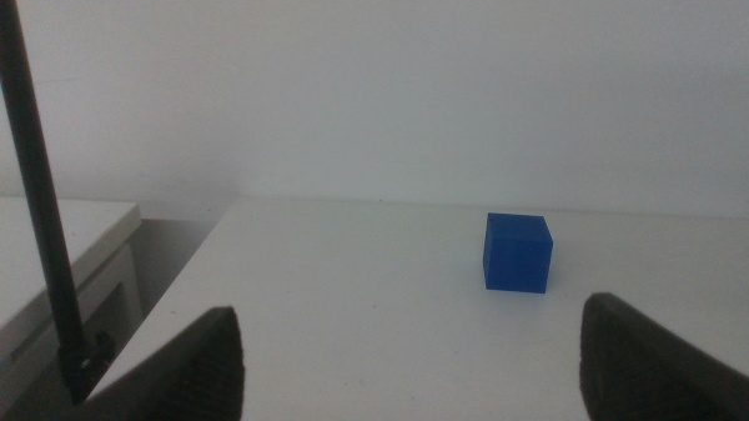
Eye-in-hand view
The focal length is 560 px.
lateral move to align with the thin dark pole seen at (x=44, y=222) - 28 cm to the left
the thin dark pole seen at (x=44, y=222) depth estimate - 44 cm
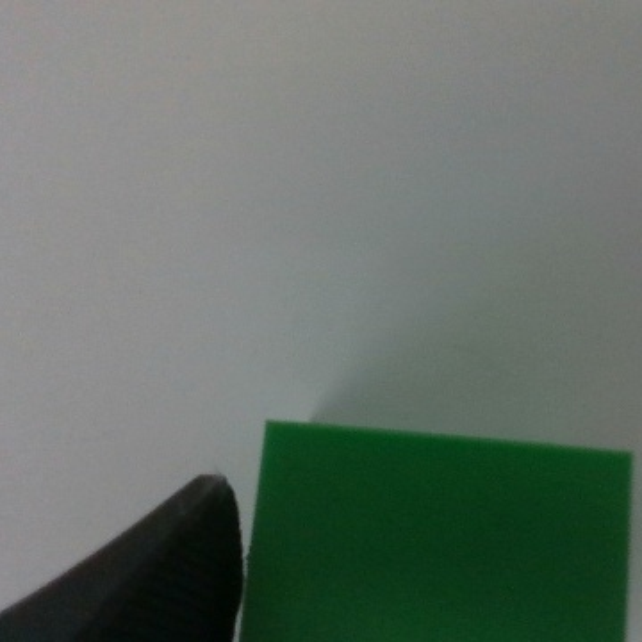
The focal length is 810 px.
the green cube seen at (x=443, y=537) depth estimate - 11 cm
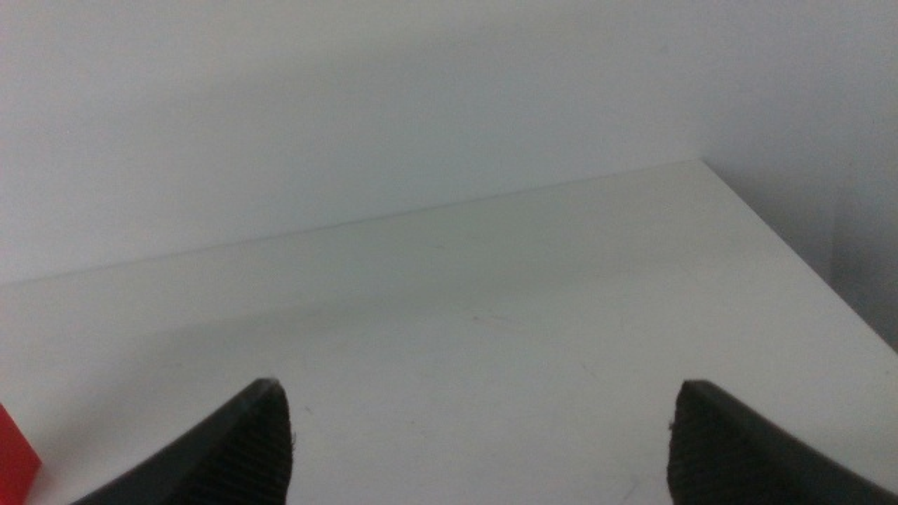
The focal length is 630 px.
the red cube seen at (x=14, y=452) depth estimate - 39 cm
